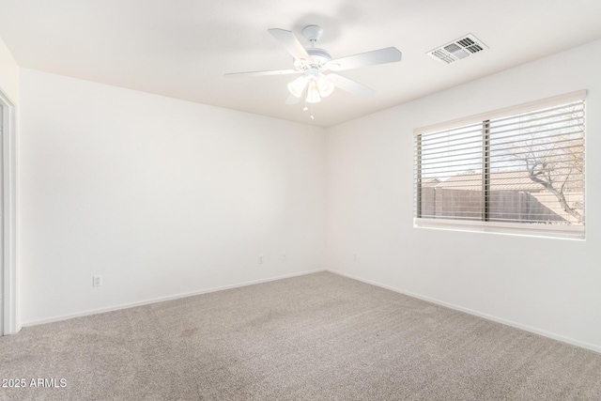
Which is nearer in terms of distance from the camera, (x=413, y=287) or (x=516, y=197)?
(x=516, y=197)

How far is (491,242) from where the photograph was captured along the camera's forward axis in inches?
120

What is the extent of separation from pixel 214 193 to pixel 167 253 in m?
0.97

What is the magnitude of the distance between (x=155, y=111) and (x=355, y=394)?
11.8ft

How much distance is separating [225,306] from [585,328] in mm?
3409

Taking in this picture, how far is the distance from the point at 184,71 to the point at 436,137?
3003mm

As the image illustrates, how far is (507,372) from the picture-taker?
83.7 inches

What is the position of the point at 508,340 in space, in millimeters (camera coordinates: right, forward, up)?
(1835, 2600, -1234)

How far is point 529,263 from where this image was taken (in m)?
2.79

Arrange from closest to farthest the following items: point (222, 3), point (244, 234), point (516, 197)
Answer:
point (222, 3) → point (516, 197) → point (244, 234)

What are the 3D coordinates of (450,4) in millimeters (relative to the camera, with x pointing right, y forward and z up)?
(987, 1942, 1294)

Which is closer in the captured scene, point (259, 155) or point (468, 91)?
point (468, 91)

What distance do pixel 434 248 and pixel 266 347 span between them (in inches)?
90.8

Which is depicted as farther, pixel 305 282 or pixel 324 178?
pixel 324 178

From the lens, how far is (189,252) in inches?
152

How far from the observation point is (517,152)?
2.97m

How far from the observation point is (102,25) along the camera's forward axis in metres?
2.18

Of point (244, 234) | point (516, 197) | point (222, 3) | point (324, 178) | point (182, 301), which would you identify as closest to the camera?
point (222, 3)

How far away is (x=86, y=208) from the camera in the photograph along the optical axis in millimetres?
3195

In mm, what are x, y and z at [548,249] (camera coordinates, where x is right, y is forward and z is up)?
(2252, 2672, -443)

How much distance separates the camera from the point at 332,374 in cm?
211

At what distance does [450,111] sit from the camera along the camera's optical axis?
11.3 ft

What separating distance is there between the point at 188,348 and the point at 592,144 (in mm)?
3772
